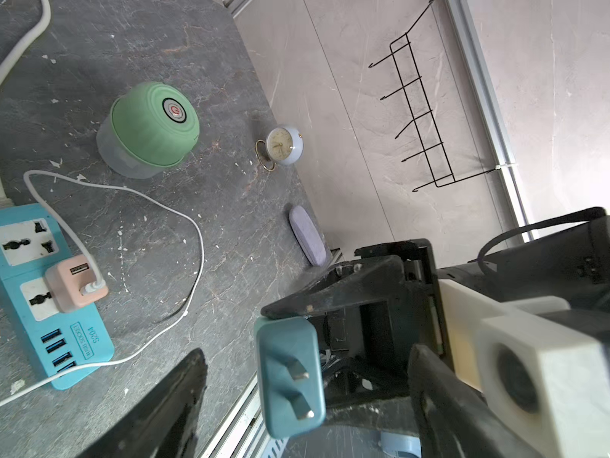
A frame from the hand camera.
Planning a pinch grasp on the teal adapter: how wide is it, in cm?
3.0 cm.

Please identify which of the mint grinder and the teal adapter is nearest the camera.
The teal adapter.

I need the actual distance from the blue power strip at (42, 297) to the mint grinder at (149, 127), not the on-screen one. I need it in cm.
17.9 cm.

